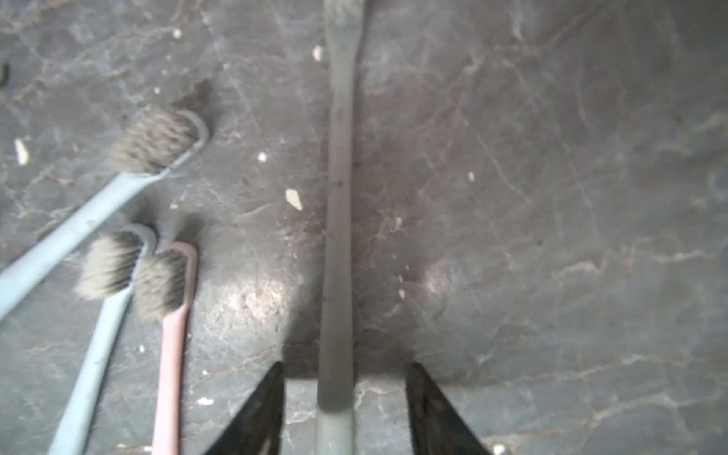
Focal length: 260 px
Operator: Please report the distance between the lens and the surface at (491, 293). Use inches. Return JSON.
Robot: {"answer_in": 3.4}
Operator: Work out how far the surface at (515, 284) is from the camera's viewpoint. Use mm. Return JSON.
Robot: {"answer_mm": 86}
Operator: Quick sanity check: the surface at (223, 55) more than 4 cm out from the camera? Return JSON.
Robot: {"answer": true}
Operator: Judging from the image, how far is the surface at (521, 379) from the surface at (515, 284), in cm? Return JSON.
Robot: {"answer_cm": 3.8}
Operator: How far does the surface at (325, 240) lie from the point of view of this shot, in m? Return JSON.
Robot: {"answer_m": 0.083}
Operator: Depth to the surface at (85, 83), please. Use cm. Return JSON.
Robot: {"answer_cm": 7.3}
